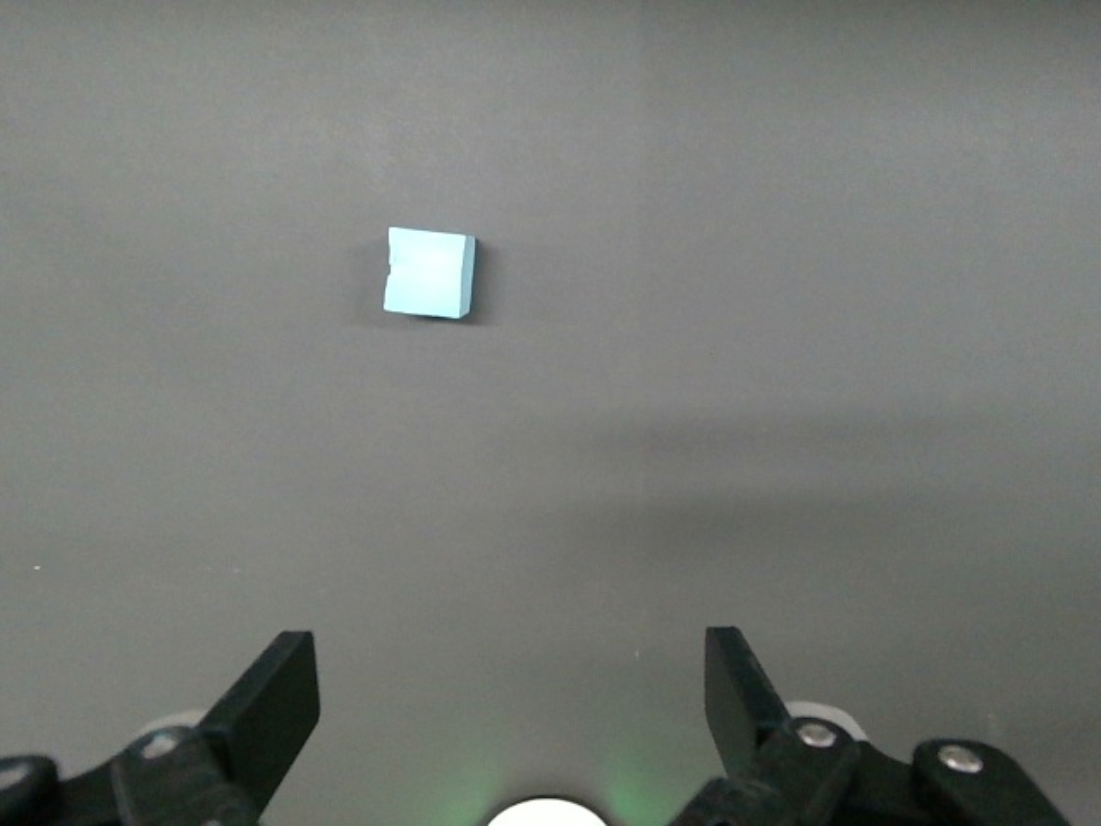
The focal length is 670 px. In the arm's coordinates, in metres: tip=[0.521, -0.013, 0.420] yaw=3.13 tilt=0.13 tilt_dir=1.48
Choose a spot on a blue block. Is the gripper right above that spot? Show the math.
Blue block: pixel (430, 283)
Going straight down, the gripper lands at: (548, 386)
Offset right in the image ≈ -0.087 m
Offset up in the image ≈ 0.090 m
Image right, in the arm's axes = (cos(yaw), sin(yaw)) = (cos(3.13), sin(3.13)) = (-1.000, 0.012)
Image up, in the arm's axes = (-sin(yaw), cos(yaw)) = (-0.012, -1.000)
Move = offset right × image right + offset up × image up = -0.087 × (-1.000, 0.012) + 0.090 × (-0.012, -1.000) = (0.086, -0.091) m
New position = tip + move = (0.521, -0.013) + (0.086, -0.091) = (0.607, -0.104) m
Length of the move = √(0.086² + (-0.091)²) = 0.125 m
Lined up (within 0.02 m)? 0.125 ≥ 0.02, so no
